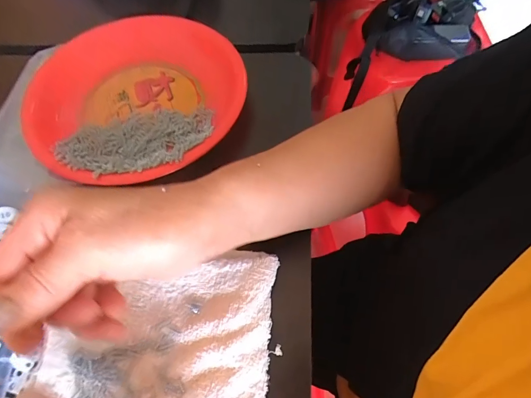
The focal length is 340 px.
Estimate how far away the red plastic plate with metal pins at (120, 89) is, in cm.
36.0
